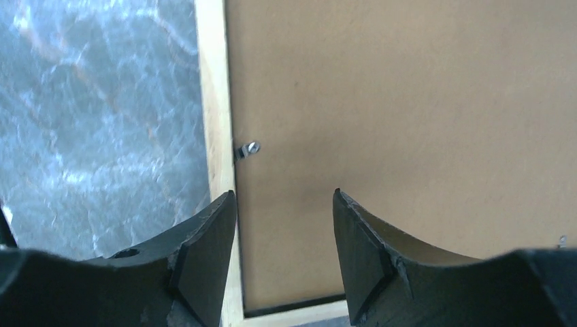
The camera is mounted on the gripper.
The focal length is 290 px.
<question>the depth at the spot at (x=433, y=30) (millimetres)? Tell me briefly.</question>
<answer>From the lens, the spot at (x=433, y=30) is about 200 millimetres away.</answer>
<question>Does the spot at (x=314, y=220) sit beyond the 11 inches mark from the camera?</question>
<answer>nope</answer>
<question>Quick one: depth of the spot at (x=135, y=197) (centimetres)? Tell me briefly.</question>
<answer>The spot at (x=135, y=197) lies at roughly 19.0 centimetres from the camera.</answer>
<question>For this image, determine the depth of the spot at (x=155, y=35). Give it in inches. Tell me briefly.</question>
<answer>The spot at (x=155, y=35) has a depth from the camera of 6.7 inches.</answer>
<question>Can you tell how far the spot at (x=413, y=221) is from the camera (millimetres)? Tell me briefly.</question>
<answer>The spot at (x=413, y=221) lies at roughly 237 millimetres from the camera.</answer>
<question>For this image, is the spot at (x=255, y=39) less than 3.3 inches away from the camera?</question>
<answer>nope</answer>
